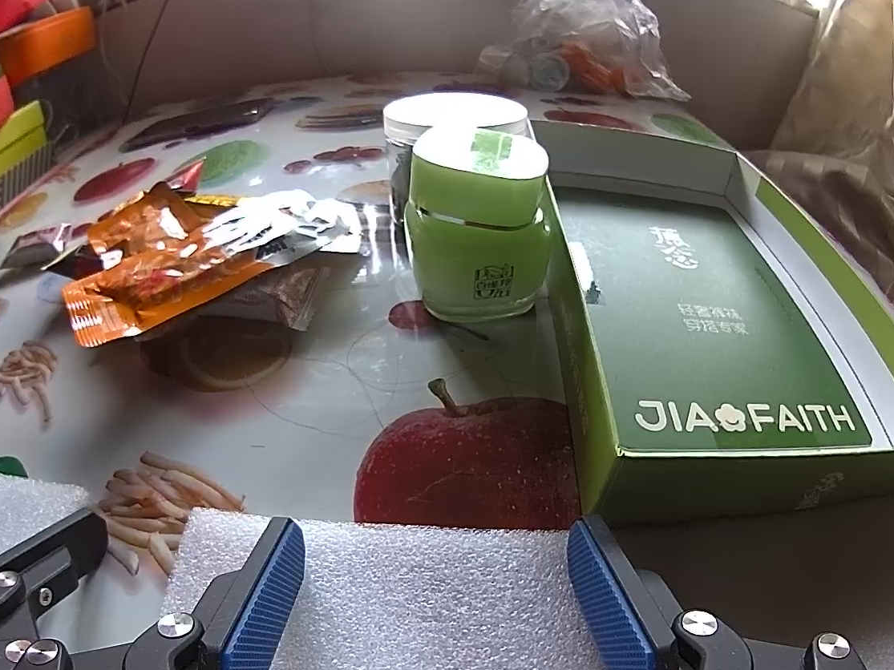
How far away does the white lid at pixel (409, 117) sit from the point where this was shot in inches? 7.9
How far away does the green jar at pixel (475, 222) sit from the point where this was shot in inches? 6.1
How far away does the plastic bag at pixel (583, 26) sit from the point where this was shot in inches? 15.8
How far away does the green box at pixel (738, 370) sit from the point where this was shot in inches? 6.5
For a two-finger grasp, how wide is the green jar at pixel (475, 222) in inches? 2.0
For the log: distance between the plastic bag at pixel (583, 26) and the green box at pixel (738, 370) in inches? 17.9
